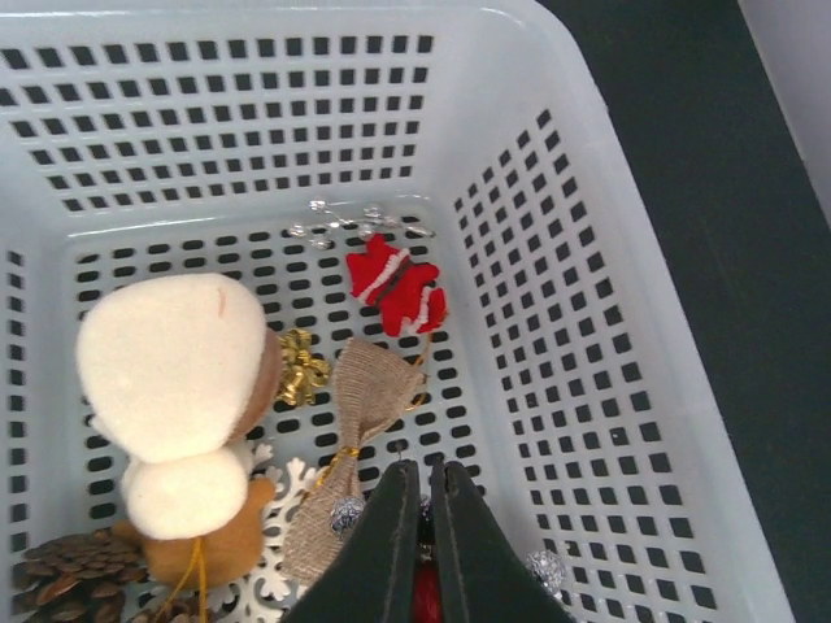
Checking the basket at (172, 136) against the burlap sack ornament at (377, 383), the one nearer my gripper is the burlap sack ornament.
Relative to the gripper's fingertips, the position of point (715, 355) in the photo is higher.
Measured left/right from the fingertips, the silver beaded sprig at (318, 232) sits 2.1 inches to the left.
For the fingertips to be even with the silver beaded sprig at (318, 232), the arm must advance 7.1 inches.
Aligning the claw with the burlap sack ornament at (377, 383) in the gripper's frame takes 0.8 inches to the left and 2.4 inches down.
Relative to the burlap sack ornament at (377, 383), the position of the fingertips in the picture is lower.
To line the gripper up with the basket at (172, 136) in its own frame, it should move 4.1 inches to the left and 1.8 inches up.
